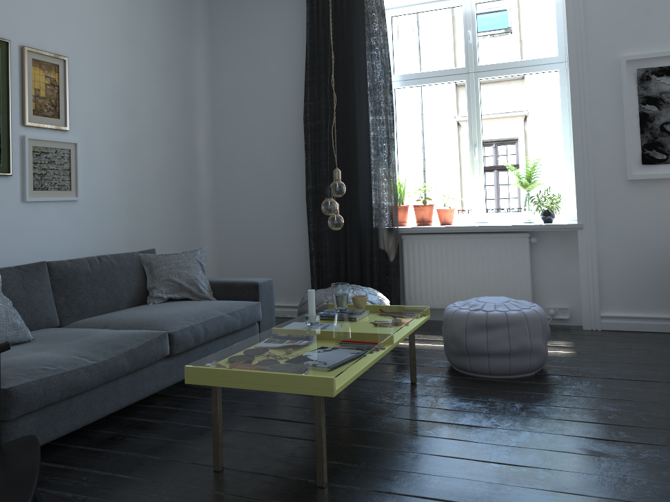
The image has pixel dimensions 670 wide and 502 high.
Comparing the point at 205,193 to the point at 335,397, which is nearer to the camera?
the point at 335,397

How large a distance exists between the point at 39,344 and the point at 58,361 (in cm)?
36

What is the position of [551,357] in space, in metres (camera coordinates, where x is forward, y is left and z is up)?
(3.79, -1.31, -0.64)

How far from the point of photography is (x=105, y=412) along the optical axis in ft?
9.16

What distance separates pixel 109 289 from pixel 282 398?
135 centimetres

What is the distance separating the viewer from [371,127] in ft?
16.0

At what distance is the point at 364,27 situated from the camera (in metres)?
4.79

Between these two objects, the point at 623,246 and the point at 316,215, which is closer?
the point at 623,246

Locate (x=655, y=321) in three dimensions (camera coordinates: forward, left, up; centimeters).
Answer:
(434, -224, -49)

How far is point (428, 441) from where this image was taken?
2590 millimetres

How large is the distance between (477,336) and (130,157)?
285 centimetres

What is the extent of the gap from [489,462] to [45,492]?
1606mm

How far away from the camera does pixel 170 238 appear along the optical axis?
5.03 m

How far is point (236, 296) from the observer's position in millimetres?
4121

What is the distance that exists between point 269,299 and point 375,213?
1234mm

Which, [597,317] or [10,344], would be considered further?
[597,317]

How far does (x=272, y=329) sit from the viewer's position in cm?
985

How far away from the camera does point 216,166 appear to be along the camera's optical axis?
220 inches

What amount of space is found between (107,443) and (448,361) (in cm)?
199

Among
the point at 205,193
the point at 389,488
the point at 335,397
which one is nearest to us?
the point at 389,488

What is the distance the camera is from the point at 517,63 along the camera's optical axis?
496 cm

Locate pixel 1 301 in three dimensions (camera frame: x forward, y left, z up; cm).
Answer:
(281, 152, -23)

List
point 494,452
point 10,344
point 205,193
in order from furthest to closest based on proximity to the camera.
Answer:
point 205,193 > point 10,344 > point 494,452
